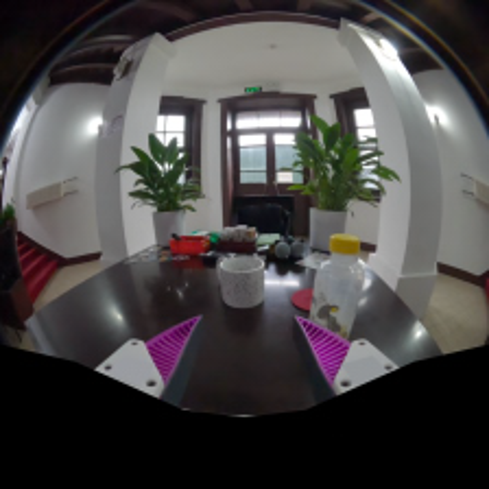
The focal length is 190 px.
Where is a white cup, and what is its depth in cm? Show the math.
Position in the image: (241, 278)
Opposite edges: (221, 281), (263, 281)
Span in the image = 263 - 221 = 42 px
Physical span ~ 7.8 cm
Depth = focal length * physical span / span in the image = 190 * 7.8 / 42 = 35.3 cm
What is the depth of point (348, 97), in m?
2.245
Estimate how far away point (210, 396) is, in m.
0.165
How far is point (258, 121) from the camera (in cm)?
329.3
